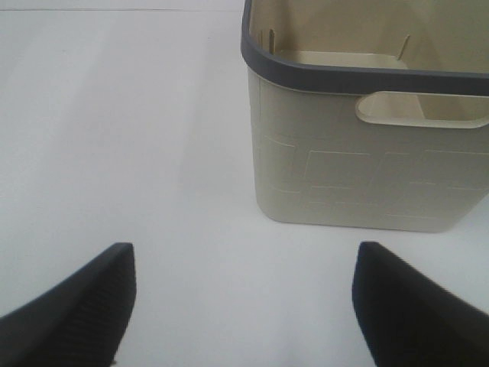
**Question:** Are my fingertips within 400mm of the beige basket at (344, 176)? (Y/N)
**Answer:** Y

